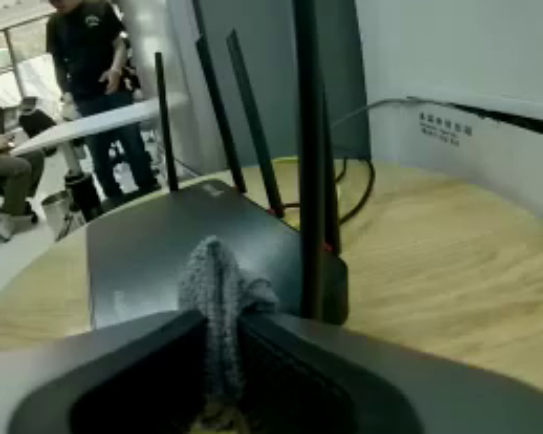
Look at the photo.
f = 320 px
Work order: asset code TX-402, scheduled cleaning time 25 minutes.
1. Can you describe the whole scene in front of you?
A dark router with several upright black antennas sits on a rounded, light wood table, and my gripper is holding a grey cloth in front of it. Cables run behind the router near a pale surface with some printed text. In the background, a person in a dark T-shirt stands near a white table, and part of another person who seems to be seated is visible at the left edge.
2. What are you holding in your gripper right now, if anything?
I am holding a grey, fuzzy-looking cloth between my jaws.
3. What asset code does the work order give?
The work order gives the asset code TX-402.
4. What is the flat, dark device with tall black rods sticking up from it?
A wireless router
5. Pick the nearer of the grey cloth seen at x=216, y=307 and pixel x=353, y=292. Return JSON.
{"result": "grey cloth seen at x=216, y=307"}
